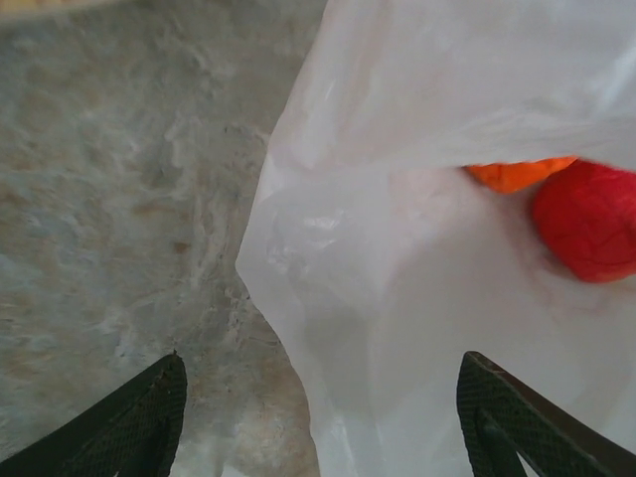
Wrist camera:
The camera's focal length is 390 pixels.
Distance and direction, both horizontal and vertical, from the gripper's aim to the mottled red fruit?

right by 12.3 centimeters; up by 0.4 centimeters

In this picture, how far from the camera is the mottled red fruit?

18.0 centimeters

